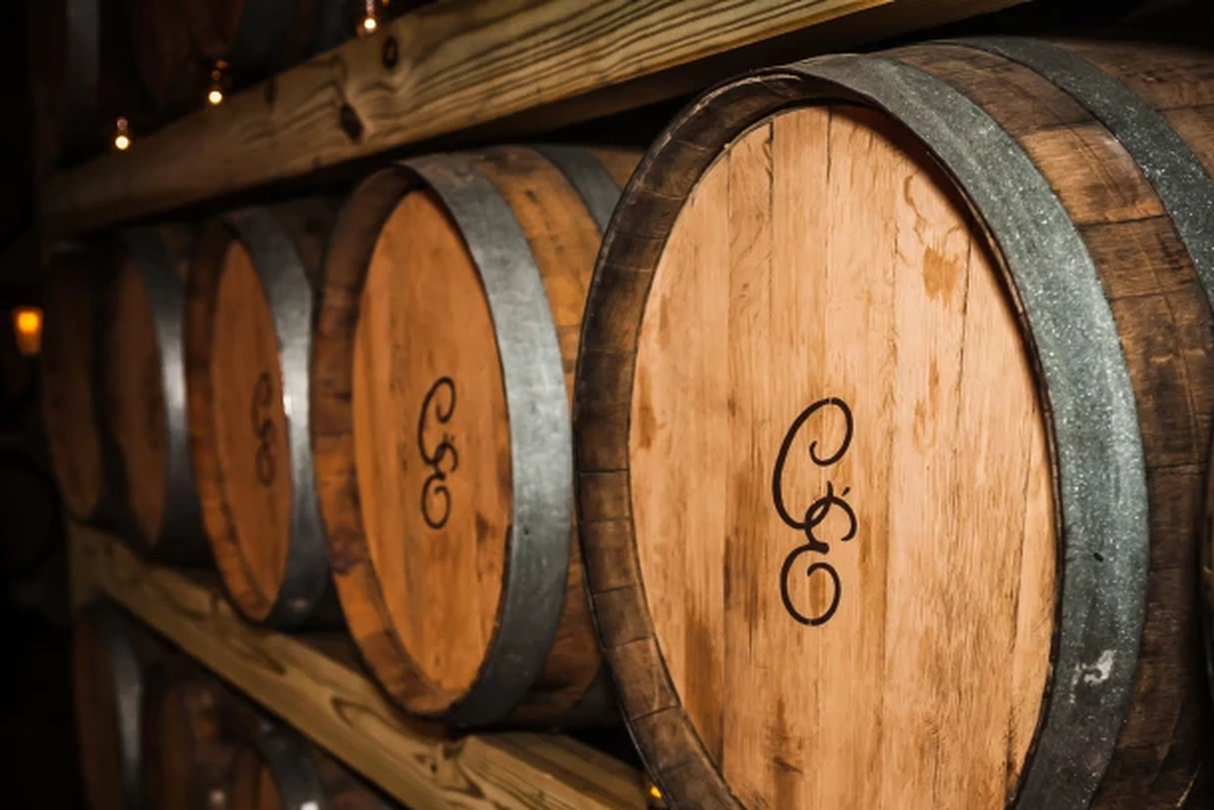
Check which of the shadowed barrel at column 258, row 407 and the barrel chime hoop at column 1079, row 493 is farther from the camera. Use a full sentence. For the shadowed barrel at column 258, row 407 versus the barrel chime hoop at column 1079, row 493, the deeper object is the shadowed barrel.
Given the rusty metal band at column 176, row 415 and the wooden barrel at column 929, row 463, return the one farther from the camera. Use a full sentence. As for the rusty metal band at column 176, row 415 and the wooden barrel at column 929, row 463, the farther away is the rusty metal band.
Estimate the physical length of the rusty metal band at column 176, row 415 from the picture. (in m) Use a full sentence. Tip to tip, the rusty metal band at column 176, row 415 measures about 0.53 metres.
